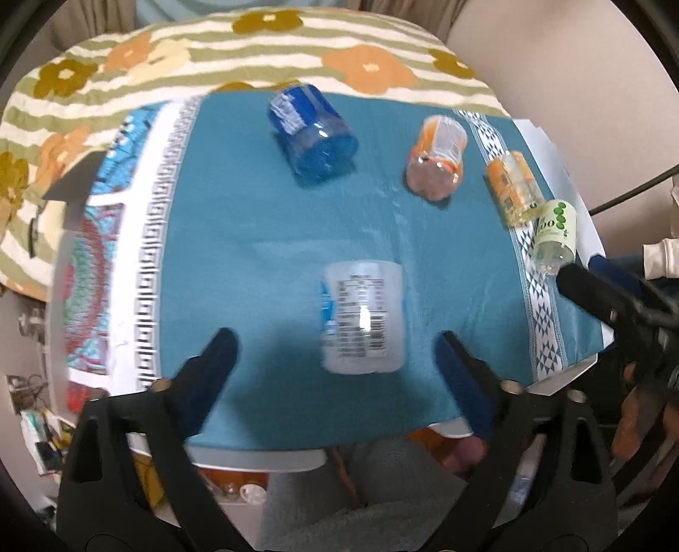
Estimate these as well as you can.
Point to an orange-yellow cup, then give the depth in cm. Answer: x=516, y=187, 24.5 cm
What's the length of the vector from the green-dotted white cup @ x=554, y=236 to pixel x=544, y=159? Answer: 20.6 cm
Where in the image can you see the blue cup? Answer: x=314, y=132
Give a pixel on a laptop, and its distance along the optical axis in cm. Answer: I can't find the laptop in this picture.
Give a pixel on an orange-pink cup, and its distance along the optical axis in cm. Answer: x=437, y=157, 21.8 cm
